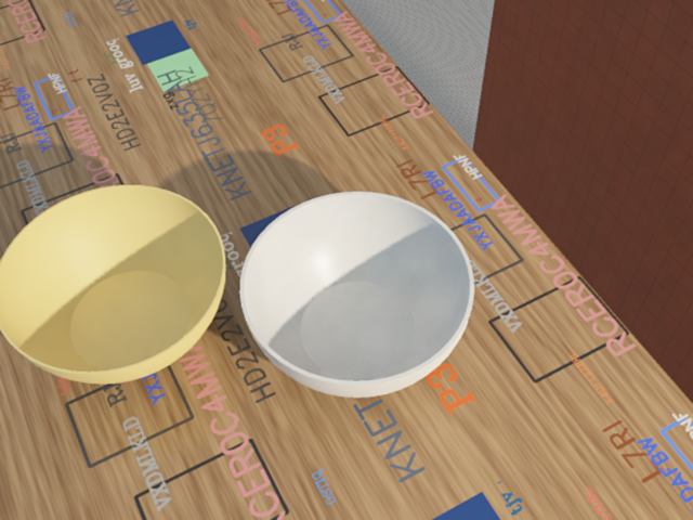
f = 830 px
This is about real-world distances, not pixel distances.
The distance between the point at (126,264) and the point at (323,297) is 4.5 inches.
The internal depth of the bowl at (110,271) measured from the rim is 1.8 inches.
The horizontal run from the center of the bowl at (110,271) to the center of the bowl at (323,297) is 5.0 inches.
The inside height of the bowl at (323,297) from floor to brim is 1.8 inches.
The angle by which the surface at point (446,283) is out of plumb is 29°.
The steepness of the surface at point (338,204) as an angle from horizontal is 84°.
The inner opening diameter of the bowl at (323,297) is 4.5 inches.
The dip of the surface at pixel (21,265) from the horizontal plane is 72°.
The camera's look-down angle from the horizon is 54°.
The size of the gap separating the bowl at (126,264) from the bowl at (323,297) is 0.3 inches.
